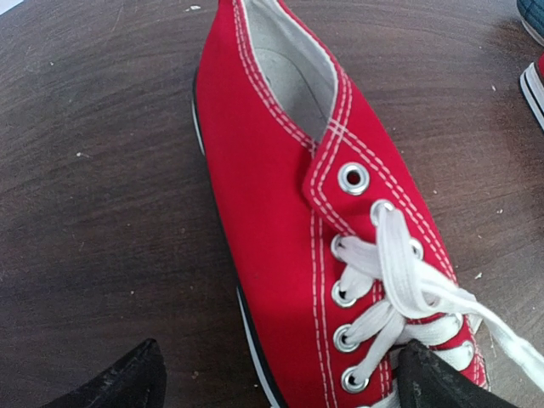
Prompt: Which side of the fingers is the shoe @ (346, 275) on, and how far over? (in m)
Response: right 0.02 m

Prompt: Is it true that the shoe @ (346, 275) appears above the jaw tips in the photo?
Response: yes

